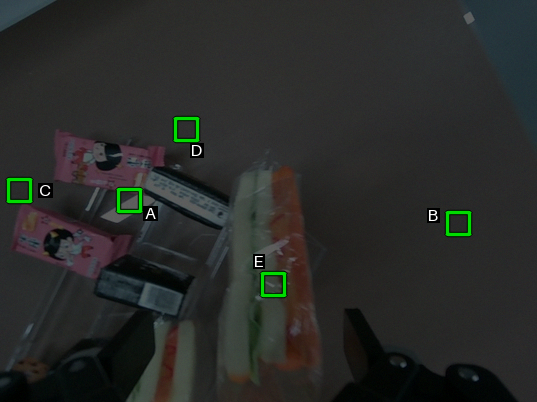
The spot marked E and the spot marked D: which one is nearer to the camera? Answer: spot marked E
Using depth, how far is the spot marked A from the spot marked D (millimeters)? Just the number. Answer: 113
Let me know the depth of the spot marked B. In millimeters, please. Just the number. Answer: 425
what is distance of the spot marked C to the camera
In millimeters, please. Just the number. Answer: 396
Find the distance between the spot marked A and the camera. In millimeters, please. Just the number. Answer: 402
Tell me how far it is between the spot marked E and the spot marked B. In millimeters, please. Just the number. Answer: 336
